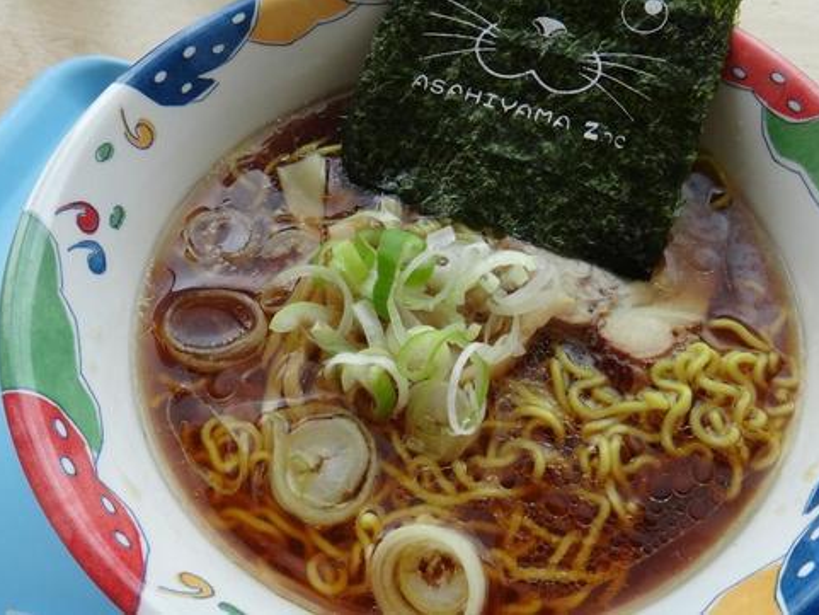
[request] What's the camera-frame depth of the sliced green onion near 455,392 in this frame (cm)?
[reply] 29.1
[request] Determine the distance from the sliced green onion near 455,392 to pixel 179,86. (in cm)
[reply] 9.9
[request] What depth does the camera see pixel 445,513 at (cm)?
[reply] 29.1
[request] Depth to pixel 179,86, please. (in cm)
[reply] 31.1
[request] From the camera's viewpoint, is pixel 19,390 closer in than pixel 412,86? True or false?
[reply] True
